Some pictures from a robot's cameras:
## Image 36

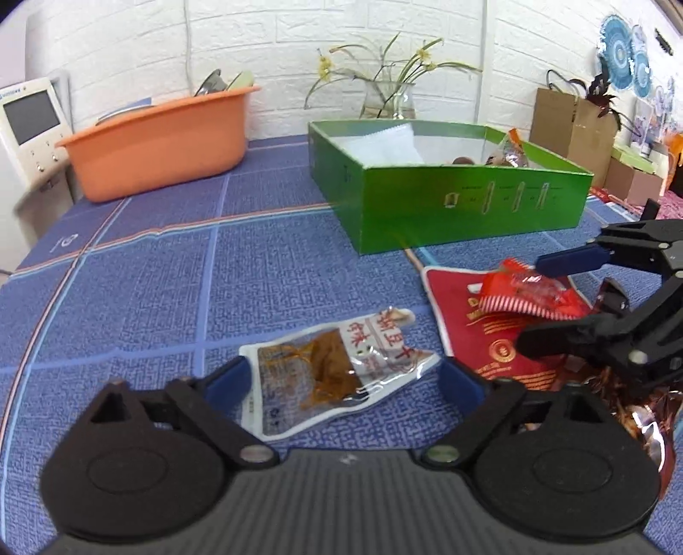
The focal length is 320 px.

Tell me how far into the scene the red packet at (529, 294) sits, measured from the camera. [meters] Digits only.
0.165

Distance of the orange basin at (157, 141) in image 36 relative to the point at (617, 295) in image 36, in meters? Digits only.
0.479

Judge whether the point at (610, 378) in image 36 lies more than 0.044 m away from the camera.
Yes.

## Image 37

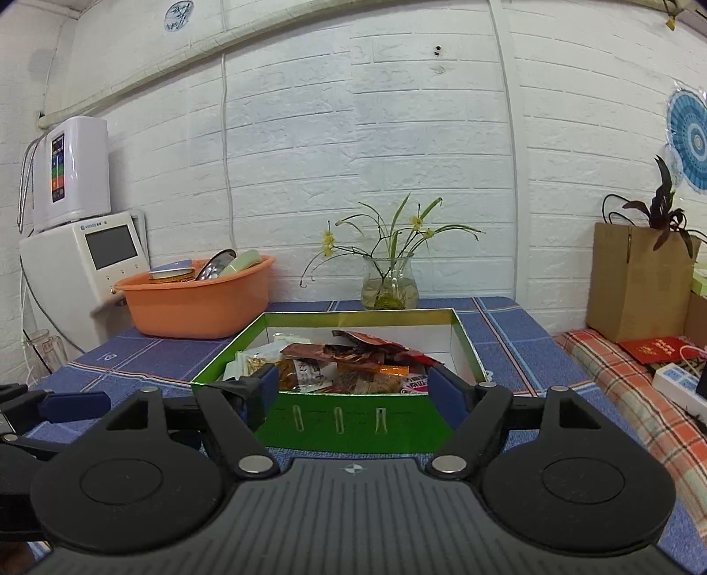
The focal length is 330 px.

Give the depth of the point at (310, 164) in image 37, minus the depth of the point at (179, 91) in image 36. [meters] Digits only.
0.213

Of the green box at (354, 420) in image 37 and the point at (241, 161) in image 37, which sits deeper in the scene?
point at (241, 161) in image 37

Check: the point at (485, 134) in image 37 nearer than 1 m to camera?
Yes.

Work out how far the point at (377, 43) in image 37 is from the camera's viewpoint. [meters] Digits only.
0.598

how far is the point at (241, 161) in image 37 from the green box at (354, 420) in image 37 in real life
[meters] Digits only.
0.669

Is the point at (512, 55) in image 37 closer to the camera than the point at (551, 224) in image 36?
No.

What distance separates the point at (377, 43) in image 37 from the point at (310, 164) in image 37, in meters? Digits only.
0.333

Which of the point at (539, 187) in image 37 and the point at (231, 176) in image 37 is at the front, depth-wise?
point at (539, 187) in image 37

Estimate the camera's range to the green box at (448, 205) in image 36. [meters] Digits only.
0.236

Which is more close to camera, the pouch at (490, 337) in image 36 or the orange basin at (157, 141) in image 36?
pouch

